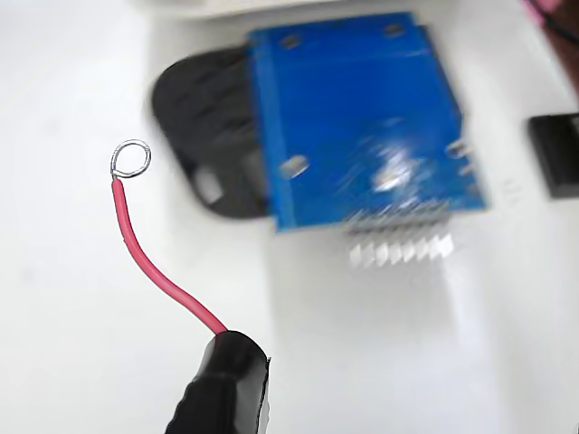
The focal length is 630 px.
Quick one: the small black block seen at (556,154) or the point at (47,79), which is farther out from the camera?
Answer: point at (47,79)
Depth reading at the point at (565,139) (inches)?
Answer: 12.6
Which one is deeper in the image, the point at (161,368) or the point at (71,185)?
Answer: point at (71,185)
How much distance separates the camera from the point at (477,245) (inches)?
Answer: 11.9
For the log: distance between the small black block seen at (556,154) and the point at (71,185) (inches)?
Answer: 11.0
I need the actual distance from the point at (161,368) to the point at (29,317), not the on-screen one. Report lengths in inches.
Answer: 3.4
